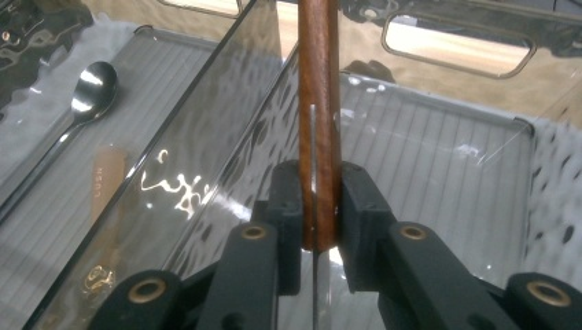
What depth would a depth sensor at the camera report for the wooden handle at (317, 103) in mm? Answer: From the lens, the wooden handle at (317, 103) is about 91 mm away.
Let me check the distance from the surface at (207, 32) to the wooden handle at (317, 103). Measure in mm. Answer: The distance of the surface at (207, 32) from the wooden handle at (317, 103) is about 214 mm.
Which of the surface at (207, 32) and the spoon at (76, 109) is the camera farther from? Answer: Looking at the surface at (207, 32) and the spoon at (76, 109), the one further back is the surface at (207, 32).
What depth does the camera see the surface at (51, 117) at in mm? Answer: The distance from the camera to the surface at (51, 117) is 233 mm.
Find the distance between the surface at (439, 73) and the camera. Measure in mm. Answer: The distance between the lens and the surface at (439, 73) is 206 mm.
